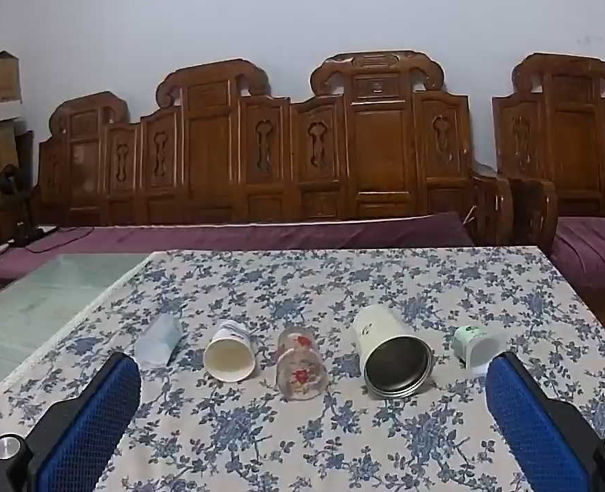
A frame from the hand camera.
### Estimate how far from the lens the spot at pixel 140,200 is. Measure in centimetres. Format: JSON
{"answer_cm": 183.7}

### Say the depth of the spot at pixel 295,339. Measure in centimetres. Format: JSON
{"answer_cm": 56.3}

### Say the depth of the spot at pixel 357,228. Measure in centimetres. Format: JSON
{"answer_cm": 151.7}

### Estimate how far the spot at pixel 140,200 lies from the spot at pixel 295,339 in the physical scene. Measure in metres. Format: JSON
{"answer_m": 1.505}

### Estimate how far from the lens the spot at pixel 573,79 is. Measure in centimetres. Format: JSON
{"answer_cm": 136.4}

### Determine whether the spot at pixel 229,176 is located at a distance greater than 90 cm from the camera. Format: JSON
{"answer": true}

